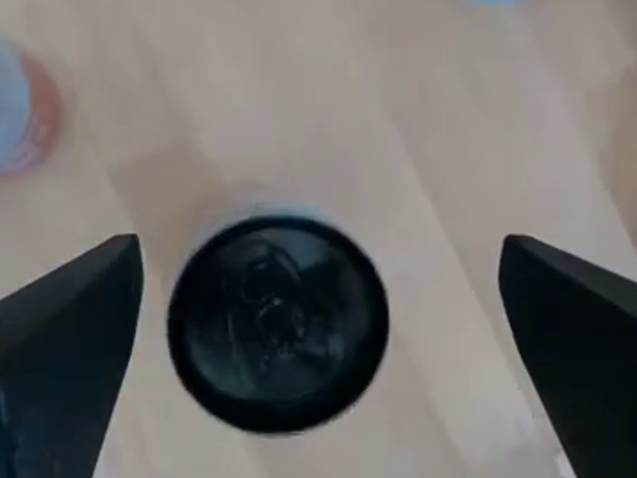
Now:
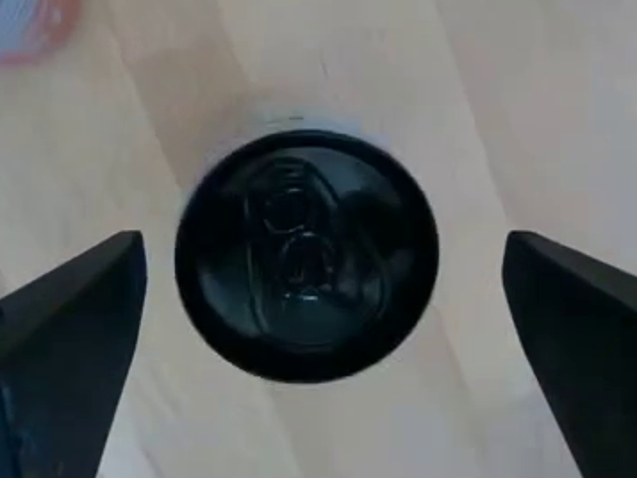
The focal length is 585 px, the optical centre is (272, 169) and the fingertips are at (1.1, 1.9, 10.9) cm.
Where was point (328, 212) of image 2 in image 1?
[293, 283]
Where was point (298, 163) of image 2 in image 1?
[264, 243]
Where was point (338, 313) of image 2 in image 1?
[308, 368]
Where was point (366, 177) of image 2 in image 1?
[322, 251]
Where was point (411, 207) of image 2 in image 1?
[363, 273]
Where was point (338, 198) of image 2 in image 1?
[299, 271]
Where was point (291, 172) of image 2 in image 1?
[259, 251]
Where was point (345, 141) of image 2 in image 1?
[302, 222]
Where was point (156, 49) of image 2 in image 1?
[131, 152]
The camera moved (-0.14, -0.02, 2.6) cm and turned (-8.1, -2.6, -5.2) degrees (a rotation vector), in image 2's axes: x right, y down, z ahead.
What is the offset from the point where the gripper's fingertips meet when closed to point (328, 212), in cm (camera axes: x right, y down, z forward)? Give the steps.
Same point in image 1: (293, 283)
Lens distortion: small
Corrected for the turn = (293, 283) rotated by (8.1, 2.6, 5.2) degrees = (312, 202)
Disparity in x = 312 - 328 = -16 px
Pixels from centre = 312 - 272 = 40 px
Depth = (focal length * move right - pixels from centre * move ahead) / disparity = (585 * (-0.14) - 40 * 2.6) / (-16) = (-81.9 - 104) / (-16) = -185.9 / (-16) = 11.6 cm
Right of the camera = (x - centre x) * depth / focal length = (328 - 272) * 11.6 / 585 = 1.1 cm
Down from the camera = (y - centre y) * depth / focal length = (212 - 169) * 11.6 / 585 = 0.9 cm
From the fingertips = (right, down, depth) - fingertips = (1.1, 0.9, 11.6) - (1.1, 1.9, 10.9) = (0.0, -1.0, 0.7) cm
Between the fingers? maybe
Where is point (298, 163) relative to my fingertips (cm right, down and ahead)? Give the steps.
Same point in image 1: (264, 243)
Lens distortion: small
Corrected for the turn = (264, 243) rotated by (8.1, 2.6, 5.2) degrees = (288, 160)
Disparity in x = 288 - 298 = -10 px
Pixels from centre = 288 - 272 = 16 px
Depth = (focal length * move right - pixels from centre * move ahead) / disparity = (585 * (-0.14) - 16 * 2.6) / (-10) = (-81.9 - 41.6) / (-10) = -123.5 / (-10) = 12.3 cm
Right of the camera = (x - centre x) * depth / focal length = (298 - 272) * 12.3 / 585 = 0.5 cm
Down from the camera = (y - centre y) * depth / focal length = (163 - 169) * 12.3 / 585 = -0.1 cm
From the fingertips = (right, down, depth) - fingertips = (0.5, -0.1, 12.3) - (1.1, 1.9, 10.9) = (-0.6, -2.0, 1.4) cm
Between the fingers? no
